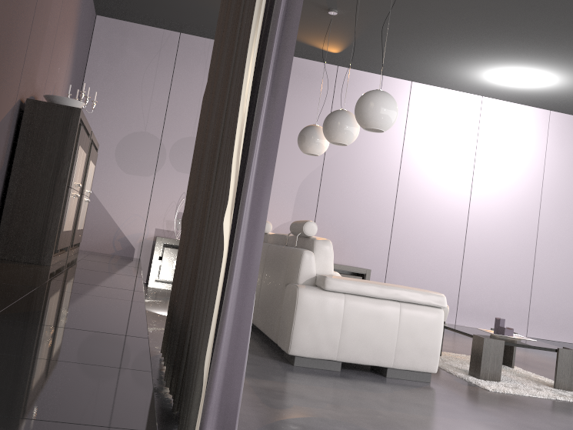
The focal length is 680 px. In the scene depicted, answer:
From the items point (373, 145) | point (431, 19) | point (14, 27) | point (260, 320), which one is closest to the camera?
point (14, 27)

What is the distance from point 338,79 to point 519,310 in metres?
3.78

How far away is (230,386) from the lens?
239 cm

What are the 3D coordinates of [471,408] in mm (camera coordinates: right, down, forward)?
(947, 985, 3593)

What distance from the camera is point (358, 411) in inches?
123

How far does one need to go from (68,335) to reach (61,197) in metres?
2.62

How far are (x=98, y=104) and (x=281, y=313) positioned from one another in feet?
14.9

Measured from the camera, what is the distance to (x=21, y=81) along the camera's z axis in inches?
174

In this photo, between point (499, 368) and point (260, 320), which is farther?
point (260, 320)

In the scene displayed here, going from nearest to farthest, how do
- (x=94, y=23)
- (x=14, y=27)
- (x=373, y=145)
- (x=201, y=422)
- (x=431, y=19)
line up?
(x=201, y=422) < (x=14, y=27) < (x=431, y=19) < (x=94, y=23) < (x=373, y=145)

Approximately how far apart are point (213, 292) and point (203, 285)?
240 mm

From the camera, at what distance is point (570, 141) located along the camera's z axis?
360 inches

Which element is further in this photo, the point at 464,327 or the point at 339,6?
the point at 339,6

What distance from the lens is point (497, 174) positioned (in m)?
8.91

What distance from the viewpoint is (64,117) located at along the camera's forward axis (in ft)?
14.9

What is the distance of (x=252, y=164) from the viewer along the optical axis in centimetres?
238

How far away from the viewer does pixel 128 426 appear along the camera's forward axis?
1.28 metres

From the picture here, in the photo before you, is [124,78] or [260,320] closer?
[260,320]

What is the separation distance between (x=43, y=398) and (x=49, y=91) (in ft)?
15.4

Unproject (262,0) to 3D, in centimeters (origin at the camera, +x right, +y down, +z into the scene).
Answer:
(-7, -64, 198)

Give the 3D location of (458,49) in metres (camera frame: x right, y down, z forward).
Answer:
(1.82, -1.76, 7.14)

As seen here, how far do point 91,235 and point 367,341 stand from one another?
4.65 metres

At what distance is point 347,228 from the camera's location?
27.8ft
